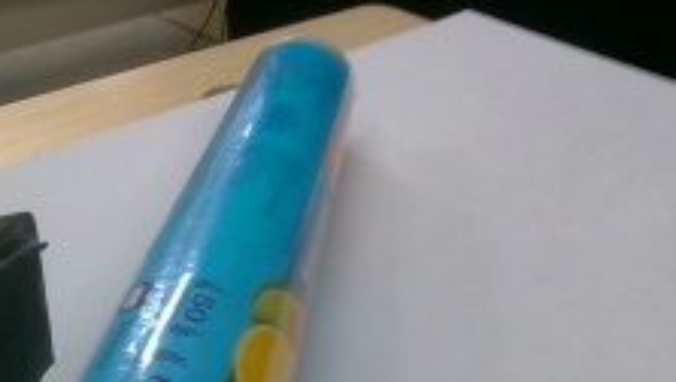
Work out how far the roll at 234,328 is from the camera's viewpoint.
approximately 6.8 in
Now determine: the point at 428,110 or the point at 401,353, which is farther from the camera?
the point at 428,110
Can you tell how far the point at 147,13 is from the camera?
approximately 65.3 in
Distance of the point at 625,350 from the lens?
approximately 10.1 in
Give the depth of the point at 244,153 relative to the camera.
approximately 9.5 in
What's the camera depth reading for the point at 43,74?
approximately 55.6 in
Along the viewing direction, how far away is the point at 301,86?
approximately 11.6 in
